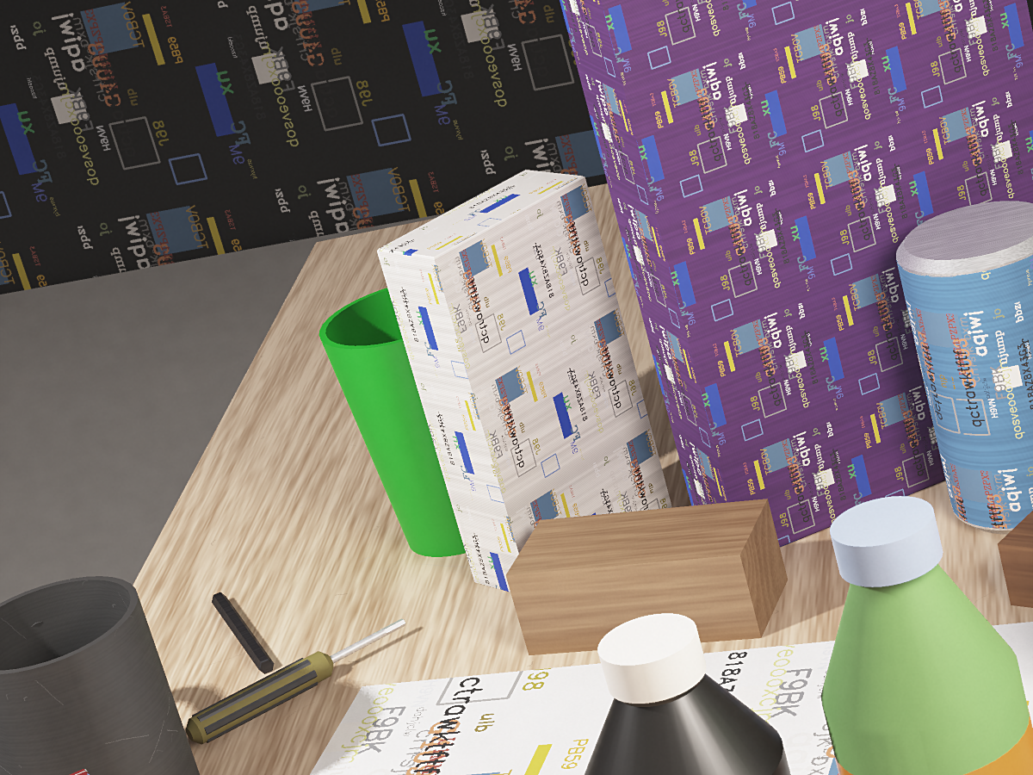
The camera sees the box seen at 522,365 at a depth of 122 cm.
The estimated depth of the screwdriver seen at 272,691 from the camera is 121 cm.
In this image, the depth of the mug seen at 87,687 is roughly 110 cm.
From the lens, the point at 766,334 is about 120 cm away.
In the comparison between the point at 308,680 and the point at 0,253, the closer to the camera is the point at 308,680.
